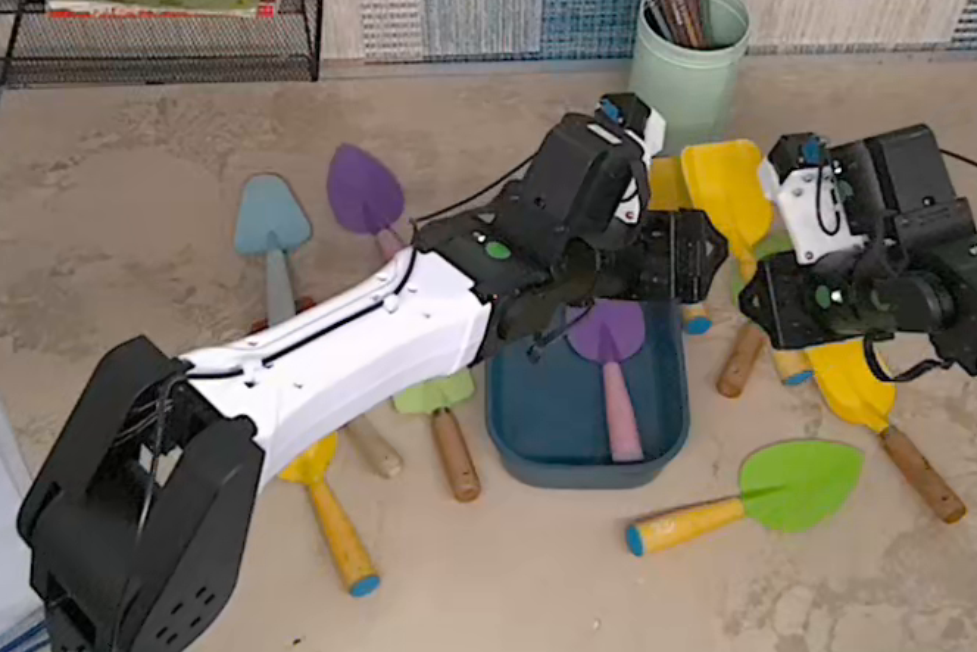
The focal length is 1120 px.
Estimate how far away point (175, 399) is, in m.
0.523
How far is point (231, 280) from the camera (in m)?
1.057
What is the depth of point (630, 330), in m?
1.013
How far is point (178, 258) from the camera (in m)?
1.075
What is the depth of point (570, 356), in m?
0.999
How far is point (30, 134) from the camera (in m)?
1.192
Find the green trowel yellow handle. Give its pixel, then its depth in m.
(786, 484), 0.930 m
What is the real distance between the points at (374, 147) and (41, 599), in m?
0.679
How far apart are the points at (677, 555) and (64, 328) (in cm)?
58.1
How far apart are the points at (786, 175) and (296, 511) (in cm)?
47.6
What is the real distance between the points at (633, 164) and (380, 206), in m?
0.458
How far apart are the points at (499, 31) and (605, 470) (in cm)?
52.7
